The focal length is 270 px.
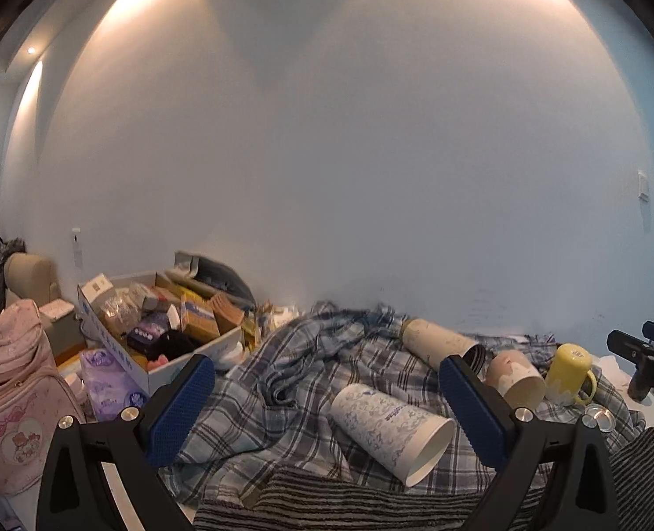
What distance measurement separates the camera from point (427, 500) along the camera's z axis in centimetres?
17.5

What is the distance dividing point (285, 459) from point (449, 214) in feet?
1.841

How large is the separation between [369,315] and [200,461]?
0.452m

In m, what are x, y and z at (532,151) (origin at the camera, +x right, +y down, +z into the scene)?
(0.507, -0.292, 0.484)

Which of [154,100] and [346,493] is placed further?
[154,100]

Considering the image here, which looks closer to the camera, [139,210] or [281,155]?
[281,155]

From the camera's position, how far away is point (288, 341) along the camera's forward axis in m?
0.403

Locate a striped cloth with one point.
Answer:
[350,509]

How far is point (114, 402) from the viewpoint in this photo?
211mm

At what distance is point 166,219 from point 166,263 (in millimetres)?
130

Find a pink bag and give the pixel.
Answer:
(7, 395)

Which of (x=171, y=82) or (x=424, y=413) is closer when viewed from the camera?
(x=424, y=413)

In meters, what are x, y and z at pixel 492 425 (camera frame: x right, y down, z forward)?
(0.052, 0.050, 0.062)

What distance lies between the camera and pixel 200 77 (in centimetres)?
56.4

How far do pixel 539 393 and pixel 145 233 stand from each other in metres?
1.004

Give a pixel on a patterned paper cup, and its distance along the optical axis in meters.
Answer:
(389, 425), 0.233 meters

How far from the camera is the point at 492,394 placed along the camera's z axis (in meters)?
0.075

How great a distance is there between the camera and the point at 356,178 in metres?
0.575

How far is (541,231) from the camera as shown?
52.2 cm

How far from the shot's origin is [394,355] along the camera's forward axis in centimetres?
47.5
